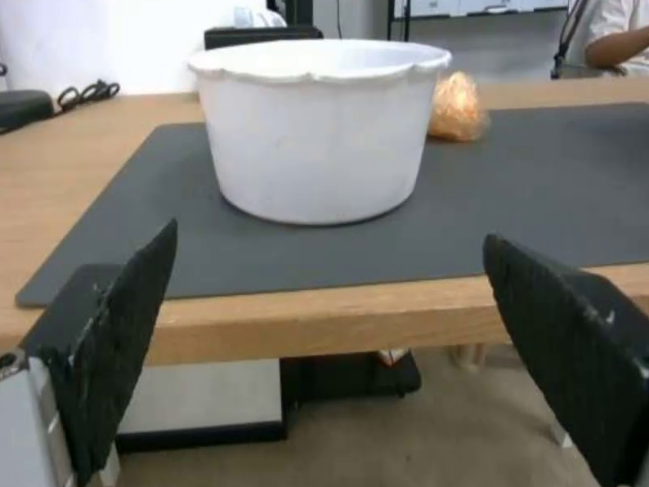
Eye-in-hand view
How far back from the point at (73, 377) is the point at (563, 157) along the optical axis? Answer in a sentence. The extra depth of the point at (563, 157) over the point at (73, 377) is 41.1 cm.
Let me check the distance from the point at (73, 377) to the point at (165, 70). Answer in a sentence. The actual distance between the point at (73, 377) and the point at (165, 70) is close to 84.9 cm.
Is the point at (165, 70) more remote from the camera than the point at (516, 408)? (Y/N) N.
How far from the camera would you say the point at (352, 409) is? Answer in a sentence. The z-distance from the camera to the point at (352, 409) is 126.5 cm.
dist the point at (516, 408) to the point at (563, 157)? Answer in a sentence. The Euclidean distance from the point at (516, 408) to the point at (563, 157) measures 99.2 cm.
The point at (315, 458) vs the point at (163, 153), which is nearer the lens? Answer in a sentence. Between the point at (315, 458) and the point at (163, 153), the one more in the foreground is the point at (163, 153).
